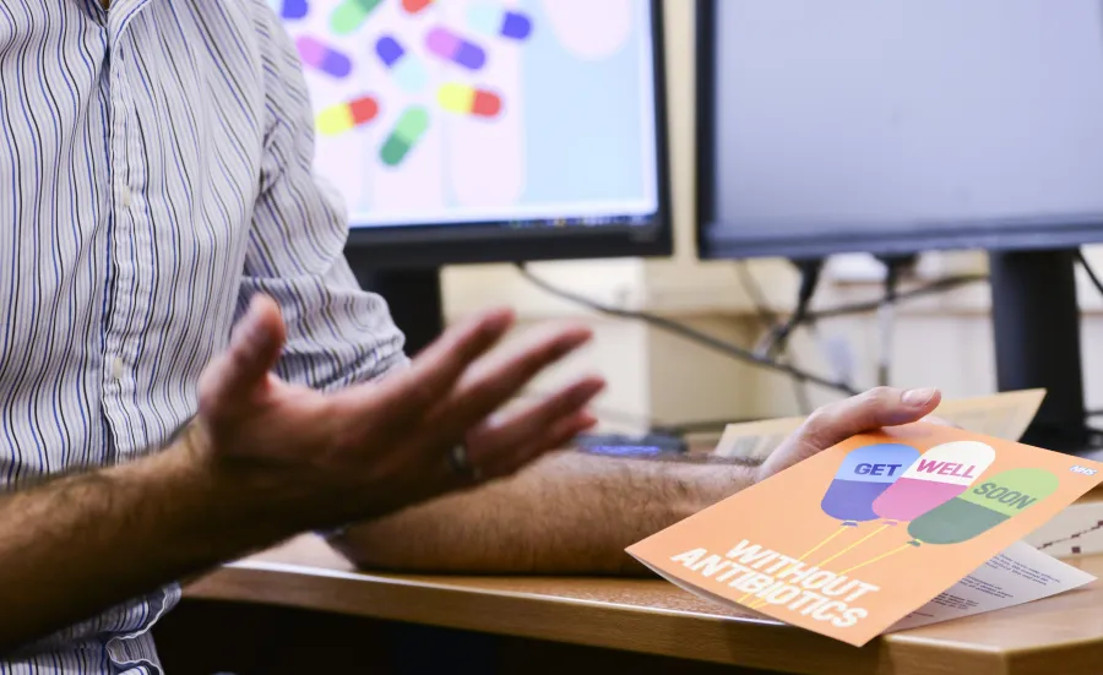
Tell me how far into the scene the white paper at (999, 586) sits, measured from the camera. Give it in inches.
37.1in
